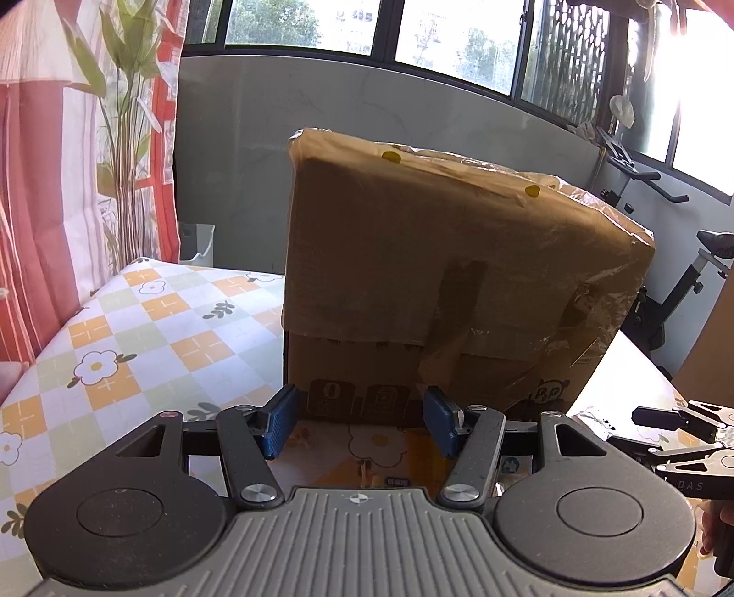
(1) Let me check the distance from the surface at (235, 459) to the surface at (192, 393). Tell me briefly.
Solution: Straight-line distance, the surface at (235, 459) to the surface at (192, 393): 253 mm.
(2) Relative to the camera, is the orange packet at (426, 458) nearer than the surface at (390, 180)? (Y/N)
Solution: N
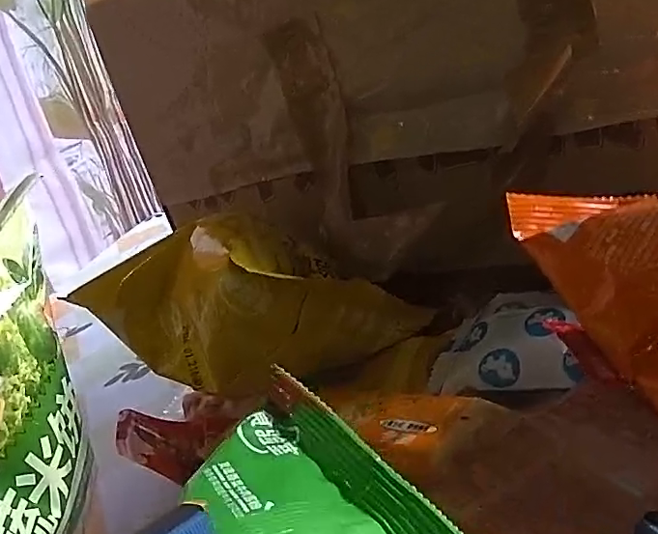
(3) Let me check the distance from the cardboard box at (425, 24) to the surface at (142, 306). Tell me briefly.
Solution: Straight-line distance, the cardboard box at (425, 24) to the surface at (142, 306): 168 mm.
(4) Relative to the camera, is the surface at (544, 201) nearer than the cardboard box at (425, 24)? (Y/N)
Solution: Y
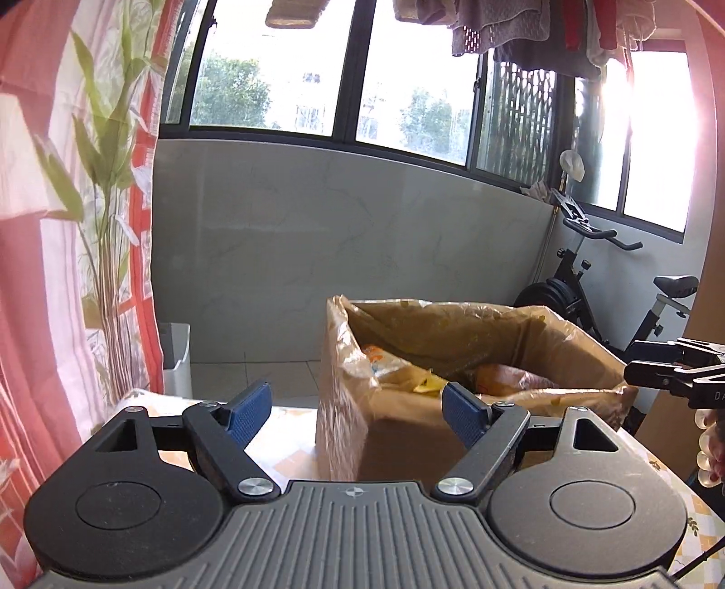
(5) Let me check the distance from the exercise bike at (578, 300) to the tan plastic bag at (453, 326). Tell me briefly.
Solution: Straight-line distance, the exercise bike at (578, 300) to the tan plastic bag at (453, 326): 1458 mm.
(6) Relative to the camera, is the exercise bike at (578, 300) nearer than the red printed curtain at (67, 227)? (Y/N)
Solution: N
